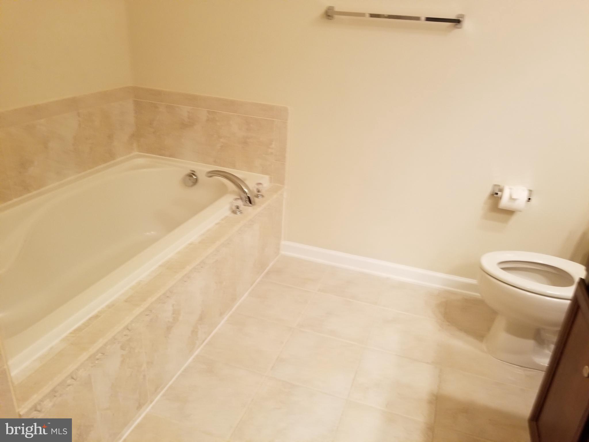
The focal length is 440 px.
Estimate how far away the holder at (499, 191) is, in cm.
214.9
